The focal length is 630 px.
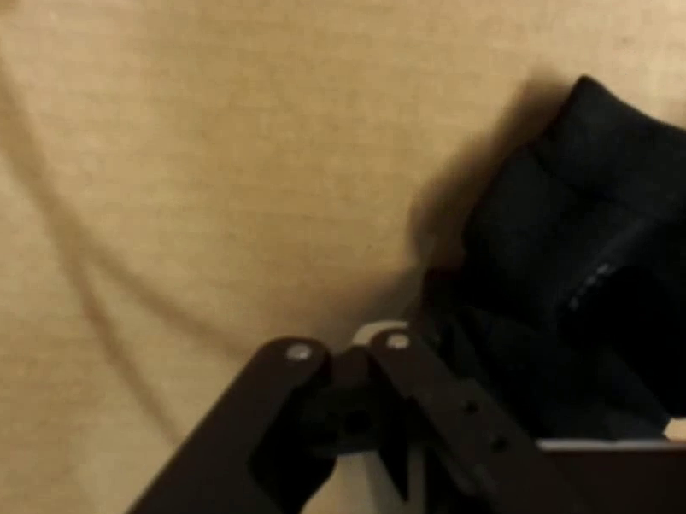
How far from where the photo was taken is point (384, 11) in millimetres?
142

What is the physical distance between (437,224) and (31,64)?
0.333ft

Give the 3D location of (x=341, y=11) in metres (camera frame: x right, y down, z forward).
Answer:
(0.000, -0.056, 0.143)

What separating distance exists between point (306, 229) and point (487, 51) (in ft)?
0.20

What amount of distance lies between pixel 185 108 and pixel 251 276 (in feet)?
0.14

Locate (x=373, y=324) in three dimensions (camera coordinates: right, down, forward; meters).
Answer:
(0.008, 0.018, 0.167)

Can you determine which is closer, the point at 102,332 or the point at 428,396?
the point at 428,396

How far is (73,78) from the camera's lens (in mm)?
153

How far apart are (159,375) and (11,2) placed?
0.10 metres

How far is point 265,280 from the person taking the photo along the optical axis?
167 mm

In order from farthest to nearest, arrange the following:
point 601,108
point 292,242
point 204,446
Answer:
1. point 292,242
2. point 601,108
3. point 204,446

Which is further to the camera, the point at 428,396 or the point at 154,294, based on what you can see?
the point at 154,294

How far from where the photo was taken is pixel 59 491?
0.634 ft

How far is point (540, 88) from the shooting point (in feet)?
0.47

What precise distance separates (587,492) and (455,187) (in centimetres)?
8.8

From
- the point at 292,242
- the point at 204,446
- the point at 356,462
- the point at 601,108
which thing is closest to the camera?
the point at 204,446

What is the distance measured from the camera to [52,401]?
0.601ft

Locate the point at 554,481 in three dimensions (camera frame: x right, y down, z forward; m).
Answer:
(0.026, 0.028, 0.075)

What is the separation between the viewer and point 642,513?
0.08 m

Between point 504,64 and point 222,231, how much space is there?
0.08m

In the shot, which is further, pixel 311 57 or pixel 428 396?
pixel 311 57

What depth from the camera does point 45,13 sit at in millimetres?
149

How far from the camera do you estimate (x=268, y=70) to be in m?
0.15
